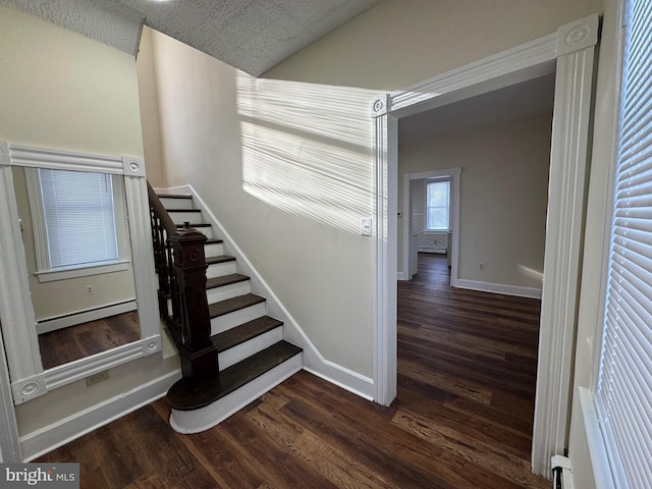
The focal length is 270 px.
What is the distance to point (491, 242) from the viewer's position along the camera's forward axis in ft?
13.7

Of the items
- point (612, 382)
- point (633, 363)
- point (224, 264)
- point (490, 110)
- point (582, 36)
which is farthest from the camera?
point (490, 110)

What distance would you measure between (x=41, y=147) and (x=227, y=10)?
50.2 inches

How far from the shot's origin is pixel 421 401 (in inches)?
72.3

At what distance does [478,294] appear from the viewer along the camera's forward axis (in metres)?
4.09

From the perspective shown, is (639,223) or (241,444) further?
(241,444)

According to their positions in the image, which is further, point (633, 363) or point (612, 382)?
point (612, 382)

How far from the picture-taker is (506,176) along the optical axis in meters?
3.93

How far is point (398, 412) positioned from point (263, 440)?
0.86 metres

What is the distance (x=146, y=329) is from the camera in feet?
6.13

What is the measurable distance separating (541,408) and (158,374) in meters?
2.36

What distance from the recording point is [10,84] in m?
1.37

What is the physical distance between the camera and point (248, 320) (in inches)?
94.4

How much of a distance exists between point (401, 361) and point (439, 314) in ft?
4.26

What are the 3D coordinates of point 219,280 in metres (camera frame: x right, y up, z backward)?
(-1.02, -0.34, -2.55)

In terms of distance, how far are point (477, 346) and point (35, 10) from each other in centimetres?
386

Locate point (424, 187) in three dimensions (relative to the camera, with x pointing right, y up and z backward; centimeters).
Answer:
(295, 170, -803)

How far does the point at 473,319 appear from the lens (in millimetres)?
3189

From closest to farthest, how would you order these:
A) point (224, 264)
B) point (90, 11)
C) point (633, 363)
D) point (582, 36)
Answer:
1. point (633, 363)
2. point (582, 36)
3. point (90, 11)
4. point (224, 264)

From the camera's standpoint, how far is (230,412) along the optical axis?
1773 millimetres

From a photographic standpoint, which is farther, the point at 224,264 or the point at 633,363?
the point at 224,264

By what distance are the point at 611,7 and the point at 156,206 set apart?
252 cm

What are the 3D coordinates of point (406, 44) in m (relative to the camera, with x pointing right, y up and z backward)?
(0.45, 1.12, -1.49)
